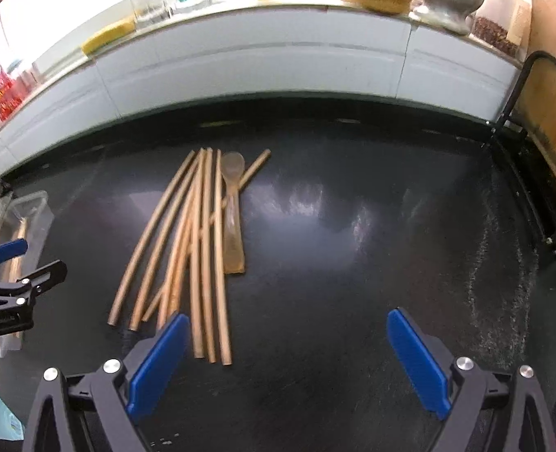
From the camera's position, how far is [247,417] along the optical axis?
162 millimetres

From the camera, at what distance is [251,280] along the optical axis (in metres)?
0.227

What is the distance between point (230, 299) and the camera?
0.219 m

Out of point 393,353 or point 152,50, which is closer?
point 393,353

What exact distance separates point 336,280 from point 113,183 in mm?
338

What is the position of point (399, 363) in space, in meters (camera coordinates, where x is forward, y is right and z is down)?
(0.175, 0.105, 0.118)

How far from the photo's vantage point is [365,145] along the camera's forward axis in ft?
1.031

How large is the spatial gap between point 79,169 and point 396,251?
0.528 meters

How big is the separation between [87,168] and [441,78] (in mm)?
598

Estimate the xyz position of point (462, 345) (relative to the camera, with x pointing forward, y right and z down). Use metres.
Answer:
(0.174, 0.178, 0.112)

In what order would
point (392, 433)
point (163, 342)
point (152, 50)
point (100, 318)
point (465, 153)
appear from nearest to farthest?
1. point (163, 342)
2. point (392, 433)
3. point (100, 318)
4. point (152, 50)
5. point (465, 153)

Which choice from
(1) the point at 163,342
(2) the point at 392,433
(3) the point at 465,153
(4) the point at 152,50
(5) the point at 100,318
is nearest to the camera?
(1) the point at 163,342

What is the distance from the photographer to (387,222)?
0.820 ft

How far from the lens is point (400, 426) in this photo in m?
0.143

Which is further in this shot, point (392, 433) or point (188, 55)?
point (188, 55)

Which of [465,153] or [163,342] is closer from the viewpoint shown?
[163,342]

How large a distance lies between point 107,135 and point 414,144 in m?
0.518

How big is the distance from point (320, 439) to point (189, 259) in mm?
207

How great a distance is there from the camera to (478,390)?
0.045 meters

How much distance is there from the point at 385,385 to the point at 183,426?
0.595ft

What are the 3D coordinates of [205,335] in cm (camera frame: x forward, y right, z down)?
(20.2, -6.5, 9.6)

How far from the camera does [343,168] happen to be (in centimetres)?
29.3

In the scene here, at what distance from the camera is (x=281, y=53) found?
274 mm
